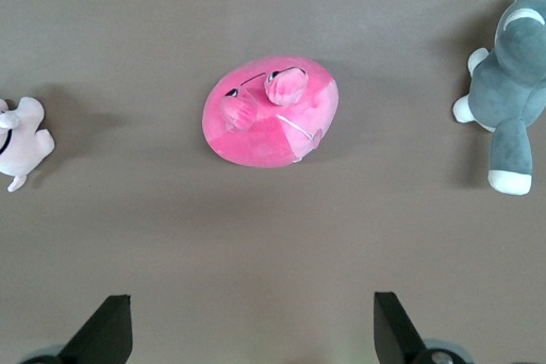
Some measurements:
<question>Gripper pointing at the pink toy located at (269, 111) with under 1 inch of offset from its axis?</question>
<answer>nope</answer>
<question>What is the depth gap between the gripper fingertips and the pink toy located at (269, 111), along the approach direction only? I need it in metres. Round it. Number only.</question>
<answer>0.34</answer>
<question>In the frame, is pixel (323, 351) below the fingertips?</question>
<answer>yep</answer>
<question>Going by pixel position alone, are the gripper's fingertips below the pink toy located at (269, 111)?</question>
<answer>yep</answer>
